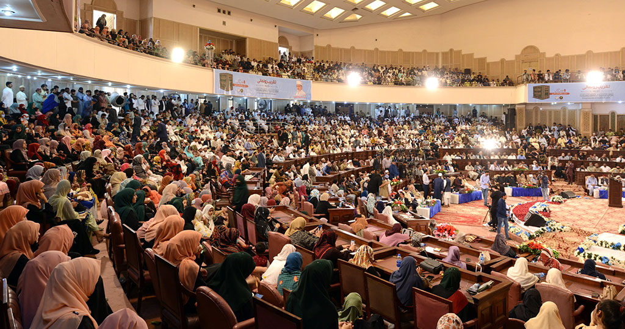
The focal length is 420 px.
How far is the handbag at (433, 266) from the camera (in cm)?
539.6
